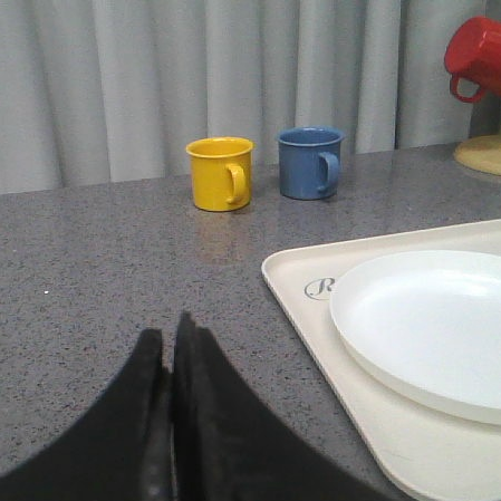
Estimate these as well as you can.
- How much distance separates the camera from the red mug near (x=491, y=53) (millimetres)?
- 609 millimetres
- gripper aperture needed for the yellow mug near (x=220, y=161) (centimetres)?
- 6.6 centimetres
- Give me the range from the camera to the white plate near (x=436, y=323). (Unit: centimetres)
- 39.8 centimetres
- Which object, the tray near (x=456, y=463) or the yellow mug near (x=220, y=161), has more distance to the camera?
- the yellow mug
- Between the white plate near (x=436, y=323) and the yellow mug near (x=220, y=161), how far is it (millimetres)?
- 283 millimetres
